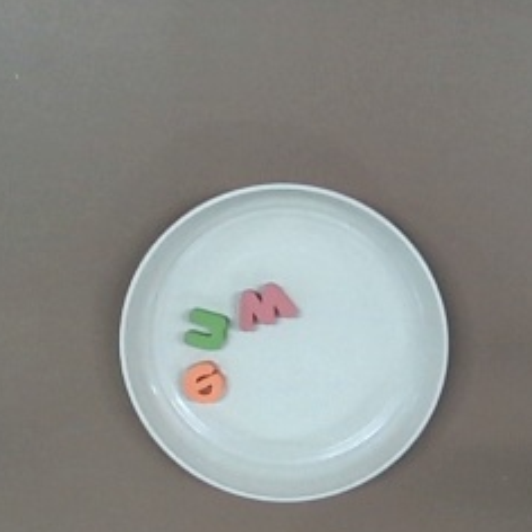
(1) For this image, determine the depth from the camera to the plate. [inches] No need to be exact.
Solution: Around 22 inches
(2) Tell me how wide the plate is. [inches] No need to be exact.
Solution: Around 8 inches
